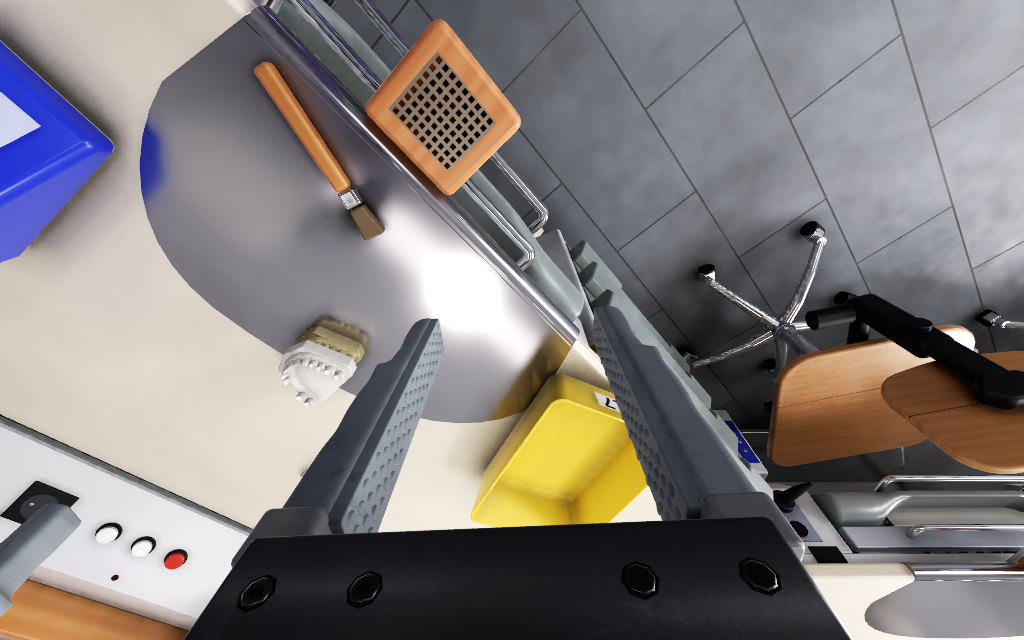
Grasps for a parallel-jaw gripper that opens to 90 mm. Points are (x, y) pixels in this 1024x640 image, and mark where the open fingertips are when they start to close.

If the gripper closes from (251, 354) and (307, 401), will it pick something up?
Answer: No

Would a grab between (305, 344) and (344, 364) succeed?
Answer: No

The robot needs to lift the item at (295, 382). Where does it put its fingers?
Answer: [[280, 340], [355, 380]]

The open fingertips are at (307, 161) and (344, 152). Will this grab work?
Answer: Yes

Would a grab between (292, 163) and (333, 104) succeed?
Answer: Yes

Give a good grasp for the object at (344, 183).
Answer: [[308, 166], [344, 148]]

